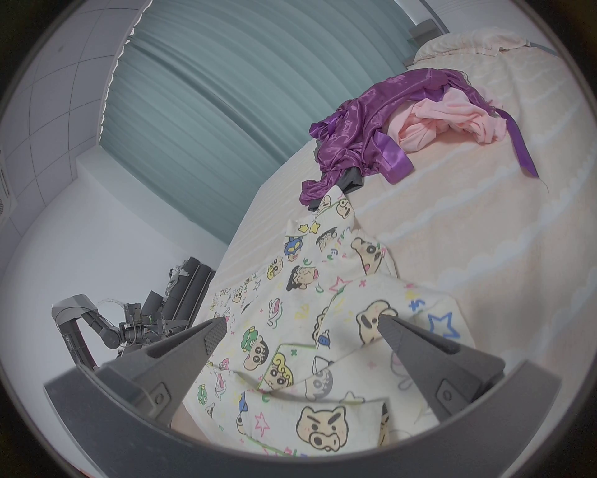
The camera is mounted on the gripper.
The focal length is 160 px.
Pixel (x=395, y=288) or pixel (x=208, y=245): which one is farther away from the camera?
pixel (x=208, y=245)

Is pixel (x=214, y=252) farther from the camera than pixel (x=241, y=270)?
Yes

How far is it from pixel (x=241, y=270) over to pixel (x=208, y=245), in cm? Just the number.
208

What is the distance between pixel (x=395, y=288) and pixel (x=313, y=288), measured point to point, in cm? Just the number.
11

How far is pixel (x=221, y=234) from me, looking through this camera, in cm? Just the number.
226

